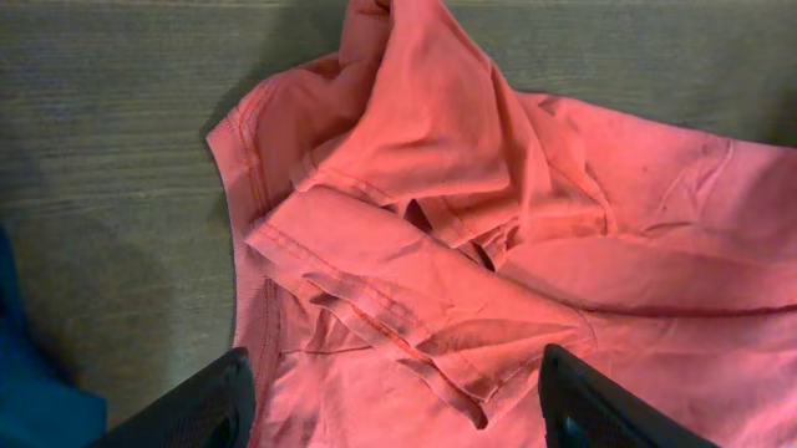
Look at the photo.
The left/right gap between the gripper fingers and the cloth located at (477,222) measures 4 cm to the right.
Counting only the direction the gripper points, the cloth located at (477,222) is ahead of the jaw tips by 14 cm.
